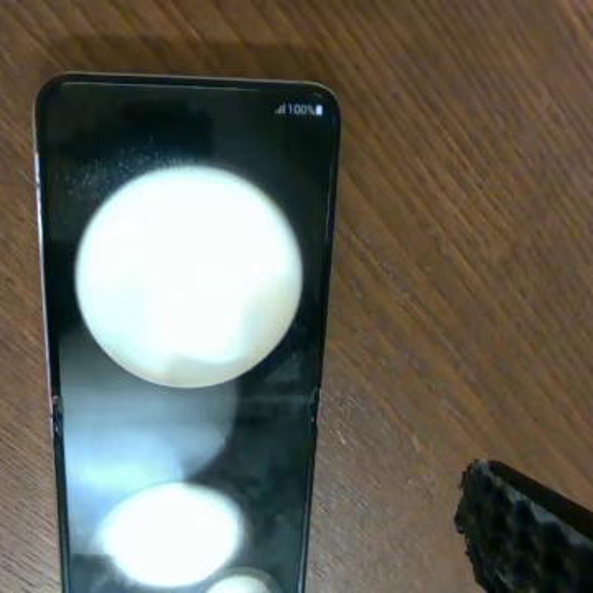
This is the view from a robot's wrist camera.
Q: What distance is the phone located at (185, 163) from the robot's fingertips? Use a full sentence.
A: From the fingertips, the distance to the phone located at (185, 163) comes to 75 mm.
